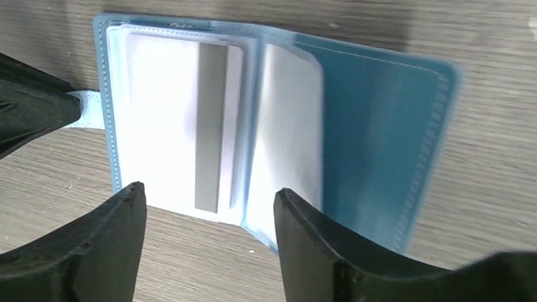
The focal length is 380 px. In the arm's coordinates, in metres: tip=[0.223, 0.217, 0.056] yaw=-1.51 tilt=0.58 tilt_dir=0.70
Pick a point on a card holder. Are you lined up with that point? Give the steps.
Card holder: at (254, 108)
Going straight down, the gripper lands at: (235, 162)
Error right in the image ≈ 0.008 m
Error up in the image ≈ 0.028 m
Image right, in the arm's axes = (cos(yaw), sin(yaw)) = (cos(-1.51), sin(-1.51)) = (0.061, -0.998)
Image up, in the arm's axes = (-sin(yaw), cos(yaw)) = (0.998, 0.061)
Move = error right × image right + error up × image up = 0.008 × (0.061, -0.998) + 0.028 × (0.998, 0.061) = (0.028, -0.006) m
Goal = tip + move = (0.223, 0.217) + (0.028, -0.006) = (0.251, 0.211) m
Length of the move = √(0.028² + (-0.006)²) = 0.029 m
Lined up (within 0.02 m)? 0.029 ≥ 0.02, so no
